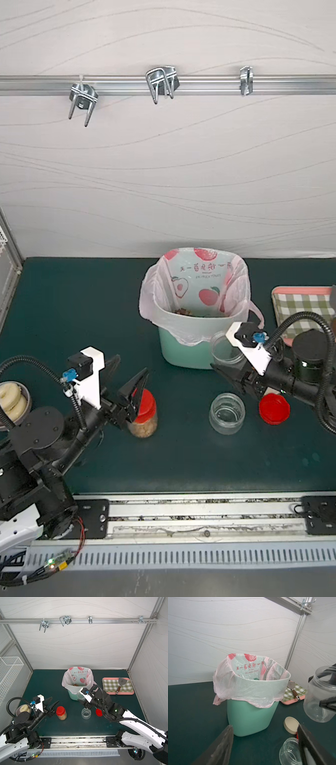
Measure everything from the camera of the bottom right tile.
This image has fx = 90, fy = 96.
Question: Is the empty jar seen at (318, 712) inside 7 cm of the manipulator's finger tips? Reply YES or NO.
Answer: NO

